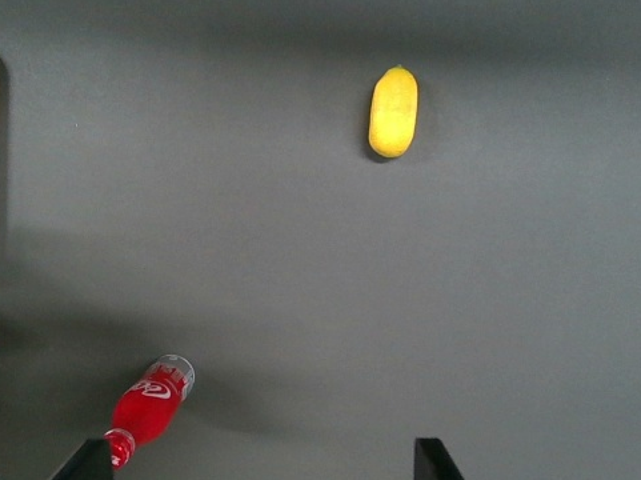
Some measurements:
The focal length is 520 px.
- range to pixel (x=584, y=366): 600 millimeters
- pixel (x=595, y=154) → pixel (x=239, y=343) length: 445 millimeters
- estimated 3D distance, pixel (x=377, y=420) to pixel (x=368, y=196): 262 millimeters
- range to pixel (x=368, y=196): 573 millimeters
